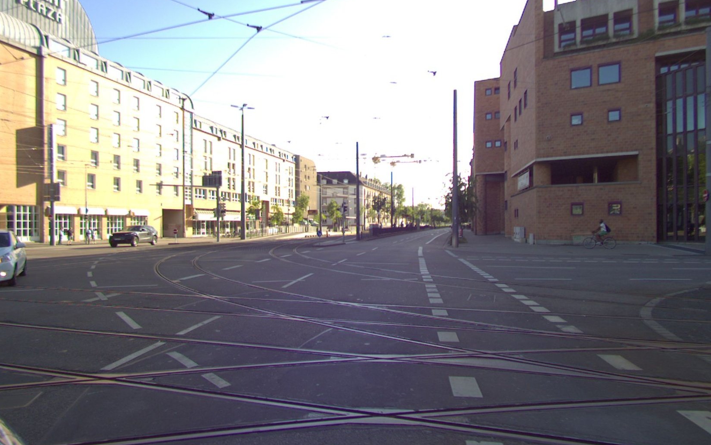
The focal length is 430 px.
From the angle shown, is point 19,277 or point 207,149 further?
point 207,149

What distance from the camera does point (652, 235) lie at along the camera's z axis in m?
30.5

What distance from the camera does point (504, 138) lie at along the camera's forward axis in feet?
162

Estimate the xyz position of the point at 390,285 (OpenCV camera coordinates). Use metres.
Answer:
(0.84, 1.49, 10.59)

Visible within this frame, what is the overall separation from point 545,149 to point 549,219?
5.25m

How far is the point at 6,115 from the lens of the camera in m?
41.9

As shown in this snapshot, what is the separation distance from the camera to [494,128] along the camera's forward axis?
59678mm

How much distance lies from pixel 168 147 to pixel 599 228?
58.2 meters

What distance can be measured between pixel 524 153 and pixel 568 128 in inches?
168

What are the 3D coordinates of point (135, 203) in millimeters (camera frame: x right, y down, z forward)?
(-30167, -2535, 58310)

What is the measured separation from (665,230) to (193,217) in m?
64.2

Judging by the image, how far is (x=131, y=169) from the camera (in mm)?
58046

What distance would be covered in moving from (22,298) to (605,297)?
39.3 ft

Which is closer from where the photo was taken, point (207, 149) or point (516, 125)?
point (516, 125)

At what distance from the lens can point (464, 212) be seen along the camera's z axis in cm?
4092

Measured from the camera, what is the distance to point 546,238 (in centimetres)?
3367

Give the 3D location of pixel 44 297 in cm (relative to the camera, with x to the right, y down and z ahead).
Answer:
(-683, 159, 932)

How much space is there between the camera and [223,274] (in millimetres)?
14216

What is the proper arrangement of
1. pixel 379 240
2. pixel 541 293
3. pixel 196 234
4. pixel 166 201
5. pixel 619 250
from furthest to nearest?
pixel 196 234 → pixel 166 201 → pixel 379 240 → pixel 619 250 → pixel 541 293

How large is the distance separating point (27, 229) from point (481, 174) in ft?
179

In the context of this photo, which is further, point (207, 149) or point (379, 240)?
point (207, 149)

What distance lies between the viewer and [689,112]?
29.2 m

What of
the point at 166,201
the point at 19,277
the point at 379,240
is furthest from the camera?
the point at 166,201
